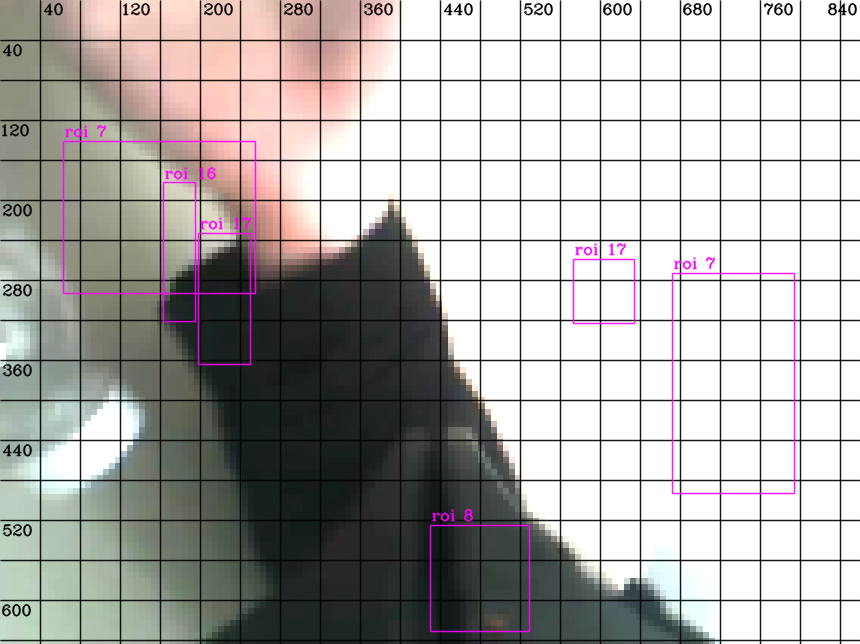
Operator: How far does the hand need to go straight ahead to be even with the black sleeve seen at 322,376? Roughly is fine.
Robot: The black sleeve seen at 322,376: 9 centimeters.
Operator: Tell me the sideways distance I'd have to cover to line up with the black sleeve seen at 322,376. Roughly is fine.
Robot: From here, 3 centimeters left.
